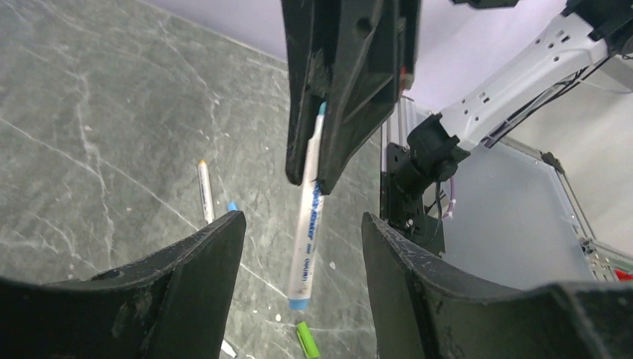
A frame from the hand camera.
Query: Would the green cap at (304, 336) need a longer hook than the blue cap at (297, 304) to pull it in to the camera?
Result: yes
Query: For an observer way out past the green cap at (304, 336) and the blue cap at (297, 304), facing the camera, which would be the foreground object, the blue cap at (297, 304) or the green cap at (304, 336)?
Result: the green cap
